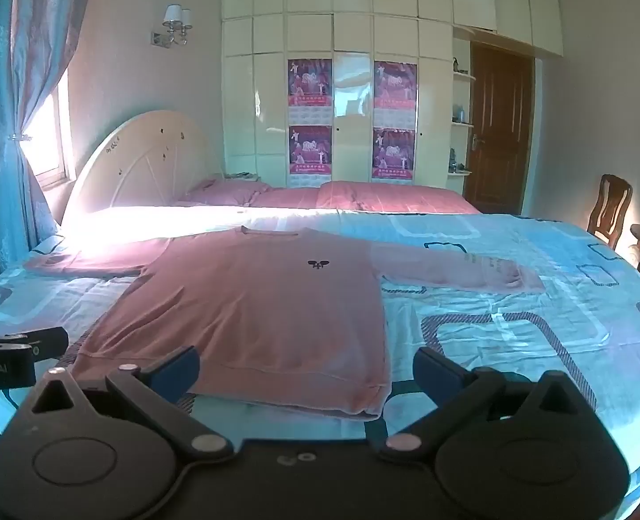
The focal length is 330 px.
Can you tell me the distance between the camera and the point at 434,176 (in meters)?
3.031

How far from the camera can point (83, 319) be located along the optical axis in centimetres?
49.8

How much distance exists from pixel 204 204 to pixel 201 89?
114.8 centimetres

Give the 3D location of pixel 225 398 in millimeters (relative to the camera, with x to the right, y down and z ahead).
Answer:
(-116, 170, 369)

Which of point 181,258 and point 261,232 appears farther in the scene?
point 261,232

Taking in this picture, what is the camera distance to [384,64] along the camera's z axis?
8.436 ft

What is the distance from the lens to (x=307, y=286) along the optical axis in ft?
2.004

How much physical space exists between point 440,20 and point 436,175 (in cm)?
157.3

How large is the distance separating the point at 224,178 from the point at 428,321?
8.308ft

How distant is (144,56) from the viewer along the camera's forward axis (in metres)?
1.471

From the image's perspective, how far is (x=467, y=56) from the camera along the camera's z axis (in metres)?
2.773

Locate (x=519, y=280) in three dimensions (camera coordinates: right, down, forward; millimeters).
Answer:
(431, 39, 620)

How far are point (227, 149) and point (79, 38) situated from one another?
206.1 cm

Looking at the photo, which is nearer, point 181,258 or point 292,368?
point 292,368

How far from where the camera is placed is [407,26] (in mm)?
2394

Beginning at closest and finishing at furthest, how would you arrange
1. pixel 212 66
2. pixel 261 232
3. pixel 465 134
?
1. pixel 261 232
2. pixel 212 66
3. pixel 465 134

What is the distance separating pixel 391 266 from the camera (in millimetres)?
687

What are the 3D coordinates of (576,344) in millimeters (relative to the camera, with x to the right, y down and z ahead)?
(444, 138, 427)

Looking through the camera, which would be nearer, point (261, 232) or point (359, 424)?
point (359, 424)

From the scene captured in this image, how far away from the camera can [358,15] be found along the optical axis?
2.360 metres

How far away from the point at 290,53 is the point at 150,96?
4.758 ft

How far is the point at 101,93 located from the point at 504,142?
3.831 m

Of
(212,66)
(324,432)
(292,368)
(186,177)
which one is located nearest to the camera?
(324,432)
